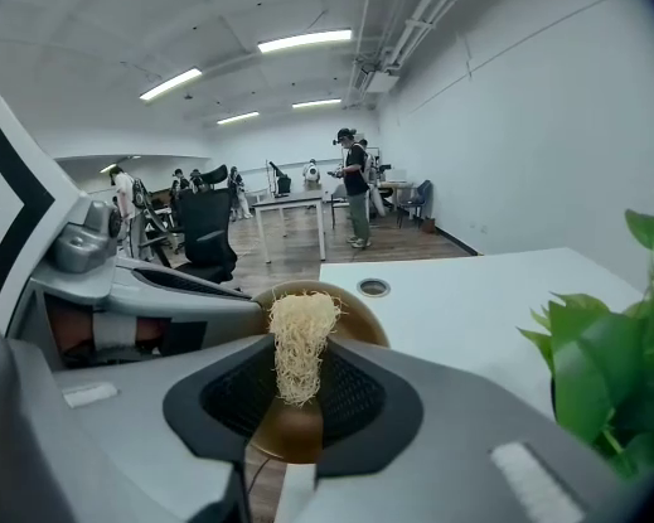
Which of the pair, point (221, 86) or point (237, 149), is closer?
point (221, 86)

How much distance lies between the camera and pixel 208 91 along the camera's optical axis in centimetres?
267.0

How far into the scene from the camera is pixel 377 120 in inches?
172.32

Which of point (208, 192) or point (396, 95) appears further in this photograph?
point (396, 95)

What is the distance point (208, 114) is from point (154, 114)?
5.077 feet

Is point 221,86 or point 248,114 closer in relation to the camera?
point 221,86

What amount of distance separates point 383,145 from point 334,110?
64.39 inches

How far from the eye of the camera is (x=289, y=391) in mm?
101

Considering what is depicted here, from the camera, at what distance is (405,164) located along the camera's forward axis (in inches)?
137.48

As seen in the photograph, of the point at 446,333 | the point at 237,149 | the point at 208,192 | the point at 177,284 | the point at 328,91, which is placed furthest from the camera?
the point at 237,149

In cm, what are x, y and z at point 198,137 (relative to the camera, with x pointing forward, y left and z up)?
(391.9, 351.3, 342.0)

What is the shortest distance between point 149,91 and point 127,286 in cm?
434.8

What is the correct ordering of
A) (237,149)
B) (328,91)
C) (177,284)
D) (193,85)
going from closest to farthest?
(177,284) < (193,85) < (328,91) < (237,149)

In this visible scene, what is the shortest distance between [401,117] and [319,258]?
132.33 inches

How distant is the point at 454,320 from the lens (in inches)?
10.91

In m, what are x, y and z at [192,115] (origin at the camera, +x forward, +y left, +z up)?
(3.388, 3.454, 3.821)

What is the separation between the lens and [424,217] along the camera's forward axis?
123.37 inches

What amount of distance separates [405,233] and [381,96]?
3732mm

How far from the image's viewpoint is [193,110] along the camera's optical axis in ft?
10.498

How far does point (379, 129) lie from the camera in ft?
14.569

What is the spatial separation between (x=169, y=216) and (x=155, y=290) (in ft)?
14.456

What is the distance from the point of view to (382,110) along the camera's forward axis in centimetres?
392.1

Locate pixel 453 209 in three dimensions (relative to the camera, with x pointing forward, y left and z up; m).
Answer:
(2.335, -1.726, 0.661)
